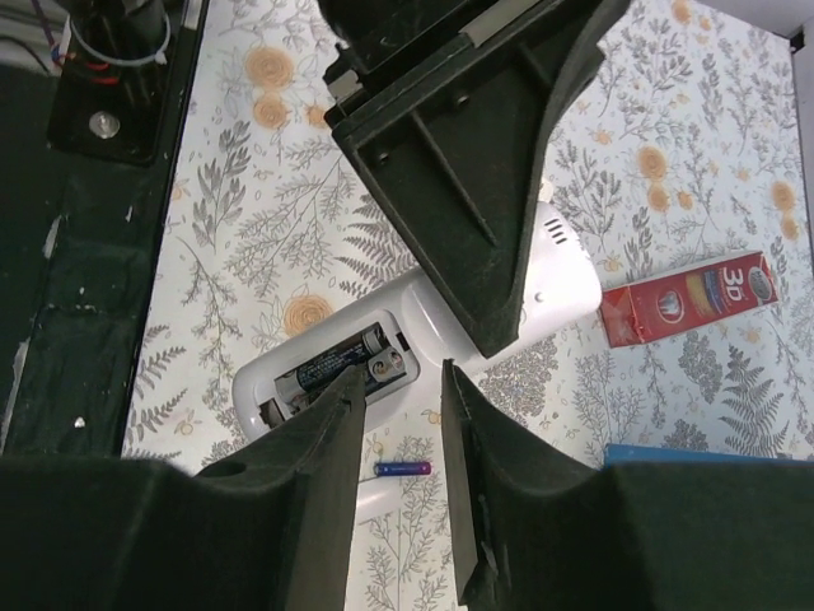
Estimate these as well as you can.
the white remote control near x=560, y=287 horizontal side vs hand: right
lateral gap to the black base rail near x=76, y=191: 9 in to the left
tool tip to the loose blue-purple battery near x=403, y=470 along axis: 3 in
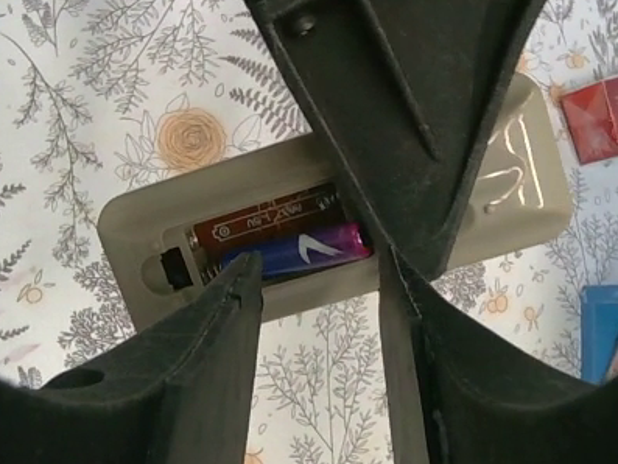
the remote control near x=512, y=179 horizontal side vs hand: right
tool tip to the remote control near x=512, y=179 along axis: 1 in
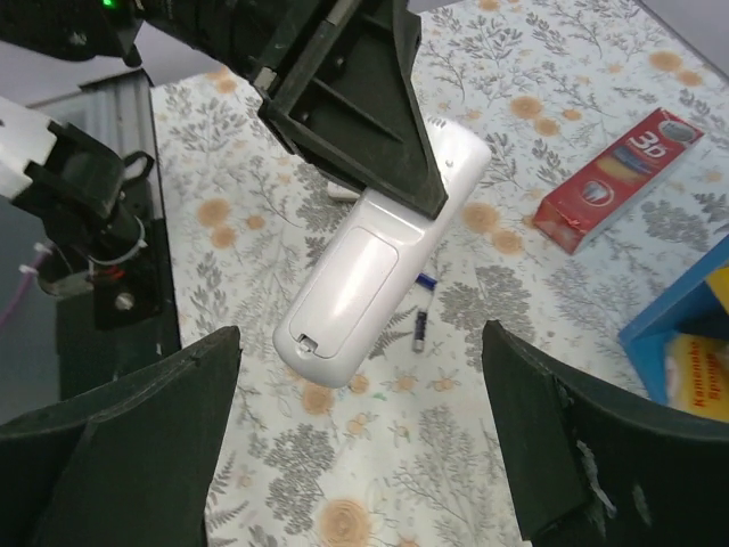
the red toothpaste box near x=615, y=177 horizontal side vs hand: right
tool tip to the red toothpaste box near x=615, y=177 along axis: 11 in
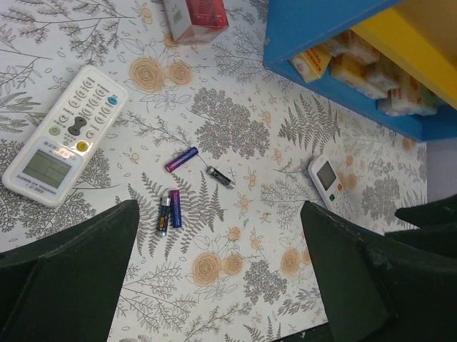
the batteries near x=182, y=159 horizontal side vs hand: left
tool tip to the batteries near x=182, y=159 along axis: 5 in
